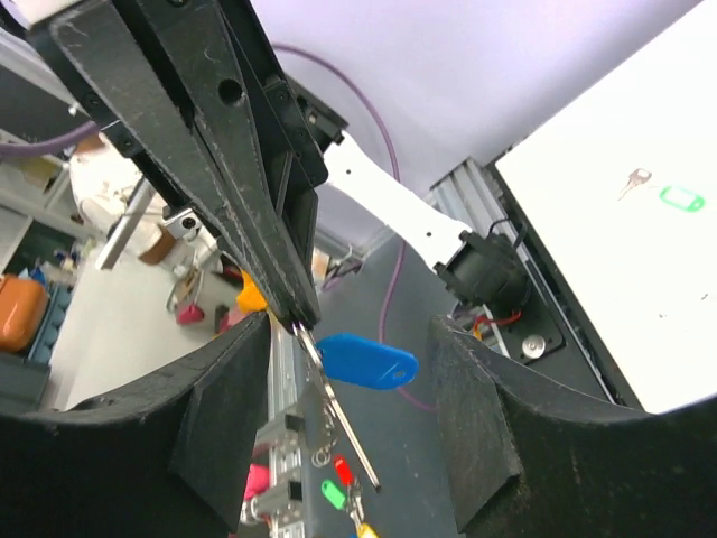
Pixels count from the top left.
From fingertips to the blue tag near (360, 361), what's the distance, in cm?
1.4 cm
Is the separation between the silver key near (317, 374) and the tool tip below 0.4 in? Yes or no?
no
